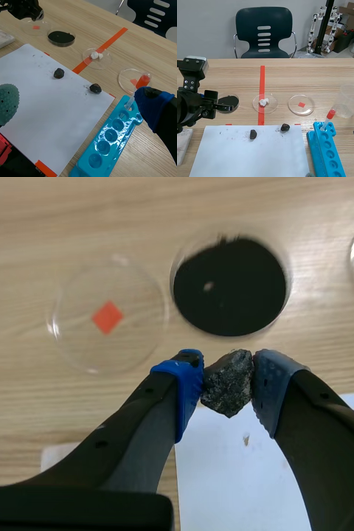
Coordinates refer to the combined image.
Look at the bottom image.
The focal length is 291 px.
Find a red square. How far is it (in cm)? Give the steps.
Position in the image: (107, 316)
Opposite edges: (98, 327), (117, 308)
Span in pixels = √((117 − 98)² + (327 − 308)²) = 27 px
Real span ≈ 2.0 cm
Distance = focal length × real span / span in pixels = 291 × 2.0 / 27 = 21.6 cm
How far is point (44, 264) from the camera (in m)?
0.23
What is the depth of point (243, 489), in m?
0.19
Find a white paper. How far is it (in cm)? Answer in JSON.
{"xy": [251, 464], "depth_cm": 19.6}
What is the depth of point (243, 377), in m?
0.14
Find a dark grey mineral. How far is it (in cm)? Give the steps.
Position in the image: (226, 383)
Opposite edges: (223, 414), (231, 351)
Span in pixels = √((231 − 223)² + (414 − 351)²) = 64 px
Real span ≈ 3.2 cm
Distance = focal length × real span / span in pixels = 291 × 3.2 / 64 = 14.6 cm
